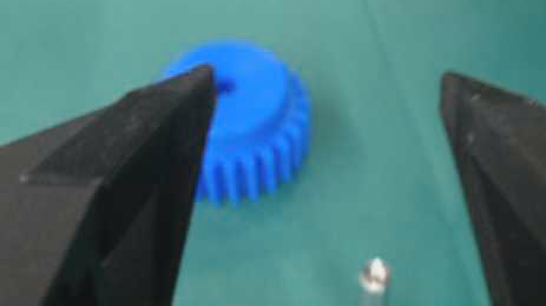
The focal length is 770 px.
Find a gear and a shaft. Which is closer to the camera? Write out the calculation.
Gear: pixel (247, 118), depth ≈ 34.9 cm
Shaft: pixel (374, 274), depth ≈ 29.2 cm
Compare the depths: 29.2 < 34.9
Closer: shaft
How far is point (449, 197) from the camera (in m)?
0.370
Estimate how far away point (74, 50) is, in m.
0.439
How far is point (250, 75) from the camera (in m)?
0.368
